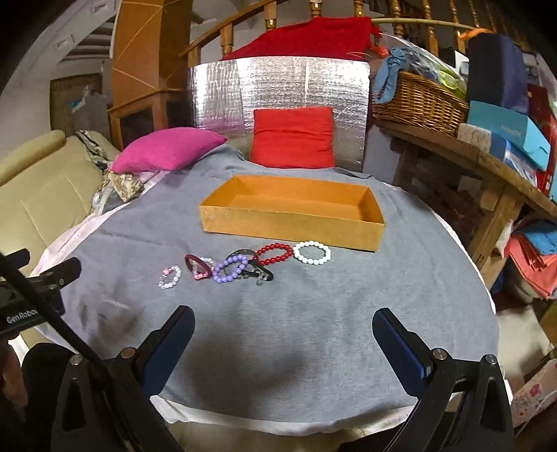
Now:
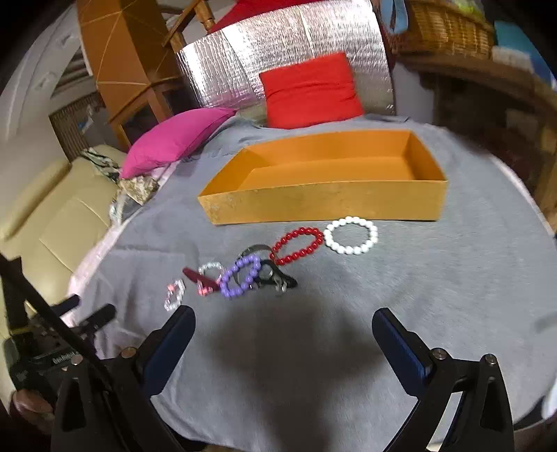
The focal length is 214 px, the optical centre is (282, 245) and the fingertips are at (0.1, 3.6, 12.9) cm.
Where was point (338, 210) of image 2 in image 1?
[304, 235]
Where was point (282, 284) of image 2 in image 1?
[264, 276]
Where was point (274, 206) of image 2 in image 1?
[257, 224]
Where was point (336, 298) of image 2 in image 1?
[299, 289]
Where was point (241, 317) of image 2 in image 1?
[229, 295]
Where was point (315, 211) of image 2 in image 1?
[287, 233]
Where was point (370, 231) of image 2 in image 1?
[325, 252]
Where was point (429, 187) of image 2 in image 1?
[371, 227]
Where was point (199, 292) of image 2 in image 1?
[195, 276]
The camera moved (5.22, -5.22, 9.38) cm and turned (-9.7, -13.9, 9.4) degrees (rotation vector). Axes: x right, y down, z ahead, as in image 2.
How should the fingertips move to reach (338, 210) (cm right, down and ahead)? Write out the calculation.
Same point in image 1: (304, 235)
Lens distortion: small
Corrected for the turn = (304, 235) rotated by (9.7, 13.9, -9.4) degrees = (355, 188)
Parallax in y = 188 - 210 = -22 px
Pixels from centre = 188 - 245 = -57 px
Depth = (focal length * move down - pixels from centre * move ahead) / parallax = (214 * (-5.22) - (-57) * 9.38) / (-22) = (-1117.08 - (-534.66)) / (-22) = -582.42 / (-22) = 26.5 cm
Right of the camera: about 7.2 cm
Down from the camera: about -4.5 cm
From the fingertips = (right, down, depth) - fingertips = (7.2, -4.5, 26.5) - (0.1, 3.6, 12.9) = (7.1, -8.1, 13.6) cm
Is that point where the fingertips would close? no
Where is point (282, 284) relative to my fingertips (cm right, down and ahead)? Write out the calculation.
Same point in image 1: (264, 276)
Lens distortion: small
Corrected for the turn = (264, 276) rotated by (9.7, 13.9, -9.4) degrees = (318, 238)
Parallax in y = 238 - 284 = -46 px
Pixels from centre = 238 - 245 = -7 px
Depth = (focal length * move down - pixels from centre * move ahead) / parallax = (214 * (-5.22) - (-7) * 9.38) / (-46) = (-1117.08 - (-65.66)) / (-46) = -1051.42 / (-46) = 22.9 cm
Right of the camera = (x - centre x) * depth / focal length = (282 - 282) * 22.9 / 214 = 0.0 cm
Down from the camera = (y - centre y) * depth / focal length = (284 - 245) * 22.9 / 214 = 4.2 cm
From the fingertips = (right, down, depth) - fingertips = (0.0, 4.2, 22.9) - (0.1, 3.6, 12.9) = (-0.1, 0.6, 10.0) cm
Is that point where the fingertips would close? no
